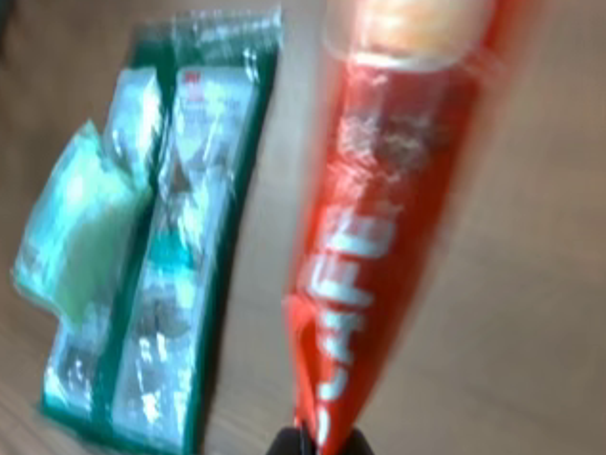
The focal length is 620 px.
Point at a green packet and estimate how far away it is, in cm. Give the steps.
Location: (129, 354)
Opposite edges: (112, 446), (204, 14)
Size in the image = √((204 − 112)² + (446 − 14)²) = 442 px
True size ≈ 29.5 cm
Distance from the camera = focal length × true size / size in the image = 620 × 29.5 / 442 = 41.4 cm
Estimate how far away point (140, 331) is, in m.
0.39
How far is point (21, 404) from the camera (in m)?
0.46
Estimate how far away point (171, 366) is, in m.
0.38
